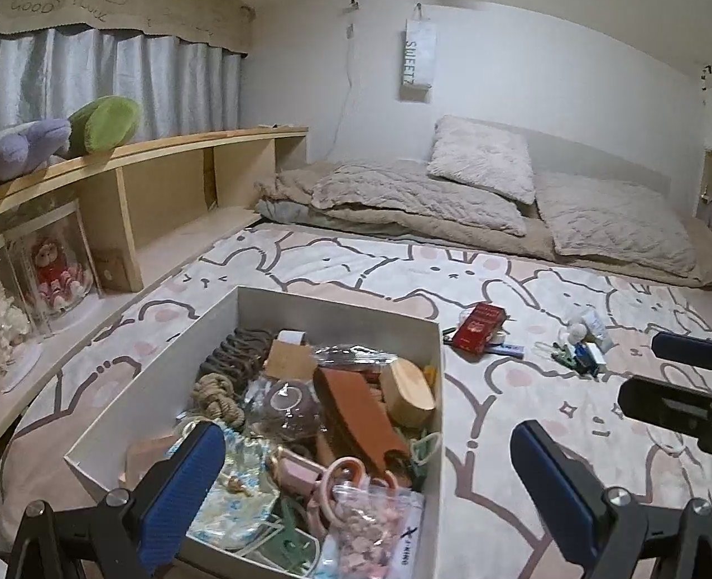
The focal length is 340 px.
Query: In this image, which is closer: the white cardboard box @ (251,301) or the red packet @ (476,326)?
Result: The closer one is the white cardboard box.
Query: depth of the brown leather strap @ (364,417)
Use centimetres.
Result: Maybe 26.5 cm.
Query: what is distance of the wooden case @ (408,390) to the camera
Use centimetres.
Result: Approximately 30.4 cm.
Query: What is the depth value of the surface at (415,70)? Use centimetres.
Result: 109.3 cm or so.
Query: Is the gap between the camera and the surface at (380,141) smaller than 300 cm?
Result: yep
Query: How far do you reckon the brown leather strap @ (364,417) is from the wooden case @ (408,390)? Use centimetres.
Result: Best guess: 5.8 cm.
